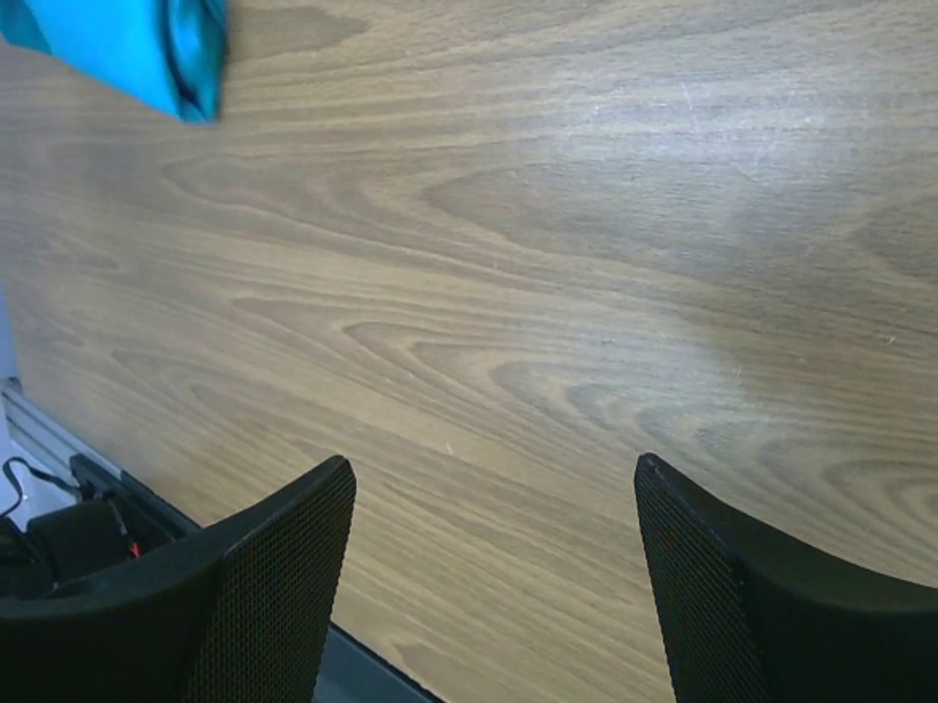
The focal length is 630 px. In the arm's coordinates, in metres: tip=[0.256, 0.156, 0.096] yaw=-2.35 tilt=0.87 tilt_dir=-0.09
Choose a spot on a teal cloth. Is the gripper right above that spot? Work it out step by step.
Teal cloth: pixel (157, 48)
Going straight down, the gripper lands at: (646, 396)
Gap right in the picture ≈ -0.244 m
Gap up in the picture ≈ 0.143 m
Picture right, in the arm's axes = (cos(yaw), sin(yaw)) = (cos(-2.35), sin(-2.35)) = (-0.703, -0.711)
Picture up, in the arm's axes = (-sin(yaw), cos(yaw)) = (0.711, -0.703)
Move = gap right * picture right + gap up * picture up = -0.244 * (-0.703, -0.711) + 0.143 * (0.711, -0.703) = (0.273, 0.073) m
Goal = tip + move = (0.256, 0.156) + (0.273, 0.073) = (0.529, 0.229) m
Distance to move = sqrt(0.273^2 + 0.073^2) = 0.283 m
Lined up (within 0.02 m)? 0.283 >= 0.02, so no
